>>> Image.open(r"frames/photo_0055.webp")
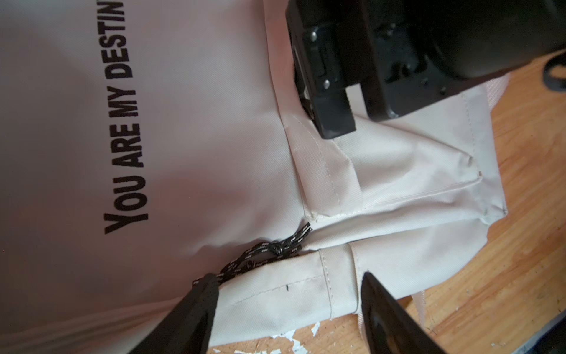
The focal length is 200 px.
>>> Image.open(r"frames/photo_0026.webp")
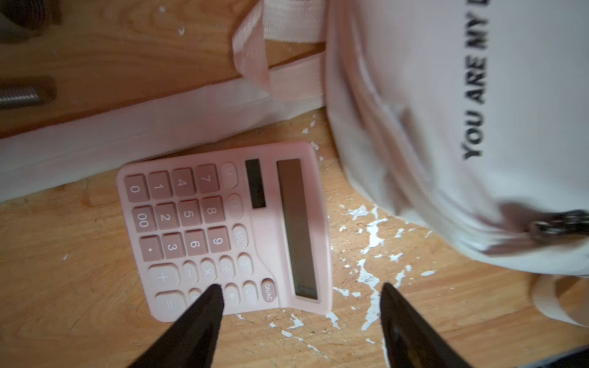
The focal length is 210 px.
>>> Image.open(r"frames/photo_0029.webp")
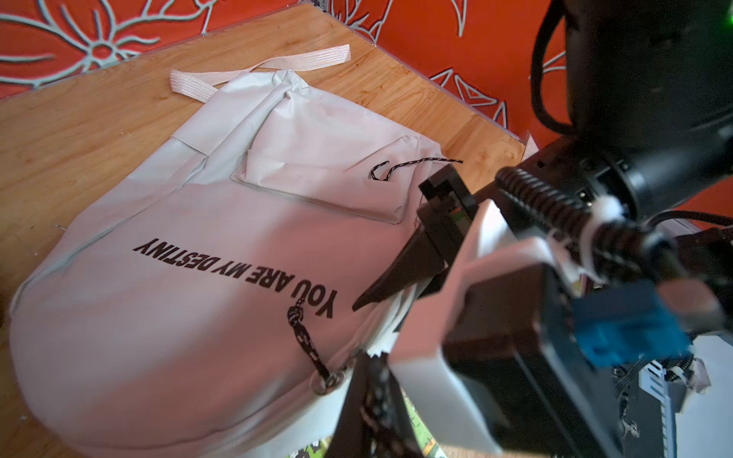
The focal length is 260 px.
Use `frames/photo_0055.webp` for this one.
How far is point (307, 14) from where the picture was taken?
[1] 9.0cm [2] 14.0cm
[1] 9.0cm
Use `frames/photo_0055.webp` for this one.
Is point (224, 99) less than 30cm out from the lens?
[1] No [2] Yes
[2] Yes
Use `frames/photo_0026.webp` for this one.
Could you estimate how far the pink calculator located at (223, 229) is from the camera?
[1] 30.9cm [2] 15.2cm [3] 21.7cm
[2] 15.2cm
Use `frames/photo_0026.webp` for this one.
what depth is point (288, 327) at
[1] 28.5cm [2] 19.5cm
[2] 19.5cm
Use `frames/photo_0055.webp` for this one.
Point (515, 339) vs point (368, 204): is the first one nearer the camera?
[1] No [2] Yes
[1] No
